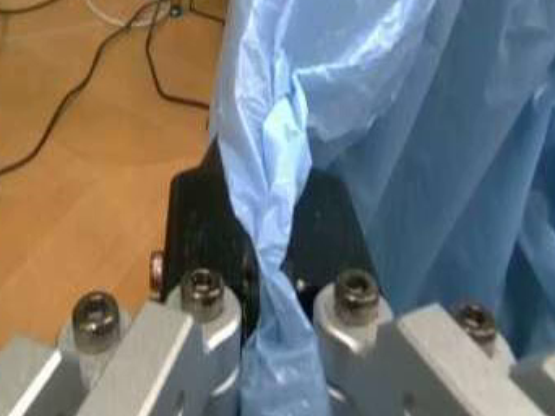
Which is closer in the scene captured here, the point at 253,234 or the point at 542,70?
the point at 253,234

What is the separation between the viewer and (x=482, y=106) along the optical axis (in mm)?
158

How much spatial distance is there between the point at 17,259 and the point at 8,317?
8.1 centimetres

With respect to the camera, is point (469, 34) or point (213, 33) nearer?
point (469, 34)

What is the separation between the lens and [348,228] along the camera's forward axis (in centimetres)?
10.8

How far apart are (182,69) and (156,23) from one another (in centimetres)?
15.1

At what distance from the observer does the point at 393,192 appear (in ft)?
0.571

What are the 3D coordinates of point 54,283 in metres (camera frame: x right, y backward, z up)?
(-0.327, -0.739, -0.084)

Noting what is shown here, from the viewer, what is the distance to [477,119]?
0.523ft

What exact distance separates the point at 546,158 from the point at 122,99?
90.9 cm

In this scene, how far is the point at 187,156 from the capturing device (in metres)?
0.900

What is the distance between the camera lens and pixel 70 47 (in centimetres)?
106.3

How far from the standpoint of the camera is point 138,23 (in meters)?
1.128

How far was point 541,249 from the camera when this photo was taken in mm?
173

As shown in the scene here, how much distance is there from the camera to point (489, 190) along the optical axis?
16.9 centimetres

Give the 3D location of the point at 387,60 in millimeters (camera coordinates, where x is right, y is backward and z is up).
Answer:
(22, -110, 23)

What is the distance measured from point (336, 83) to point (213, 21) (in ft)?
3.575

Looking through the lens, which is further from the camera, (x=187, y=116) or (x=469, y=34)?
(x=187, y=116)

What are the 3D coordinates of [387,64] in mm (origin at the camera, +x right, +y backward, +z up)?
(22, -110, 22)

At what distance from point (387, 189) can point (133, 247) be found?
66.9 centimetres

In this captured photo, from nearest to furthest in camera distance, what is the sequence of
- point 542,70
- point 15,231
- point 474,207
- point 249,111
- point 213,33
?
1. point 249,111
2. point 542,70
3. point 474,207
4. point 15,231
5. point 213,33

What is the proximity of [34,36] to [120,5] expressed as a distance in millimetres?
203

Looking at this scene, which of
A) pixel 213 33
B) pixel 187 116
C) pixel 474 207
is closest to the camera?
pixel 474 207
